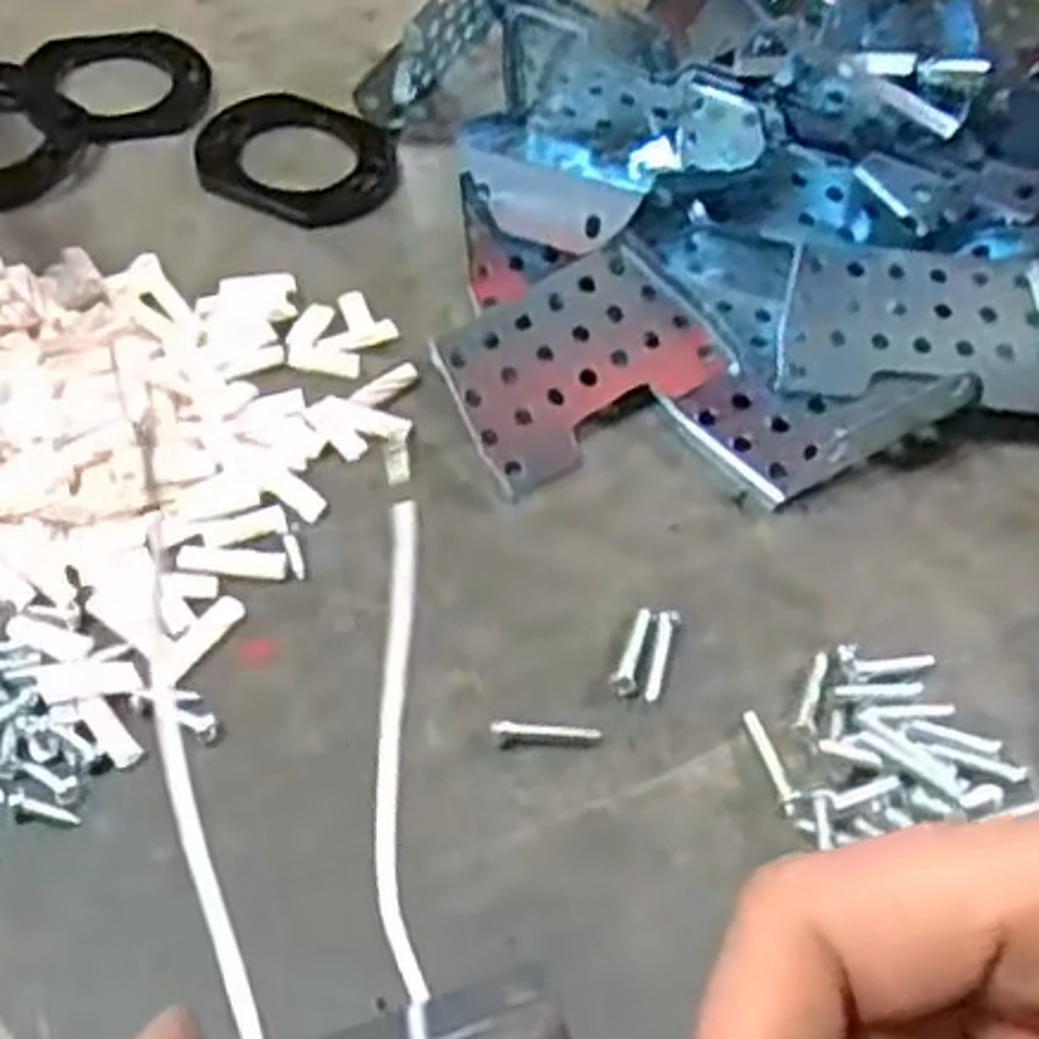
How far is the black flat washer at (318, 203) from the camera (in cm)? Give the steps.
Opposite edges: (201, 128), (392, 193)
True size ≈ 5.9 cm
Size in the image = sqrt((392 - 201)^2 + (193 - 128)^2) = 202 px
Focal length ≈ 1390 px
Depth = focal length * true size / size in the image = 1390 * 5.9 / 202 = 40.6 cm
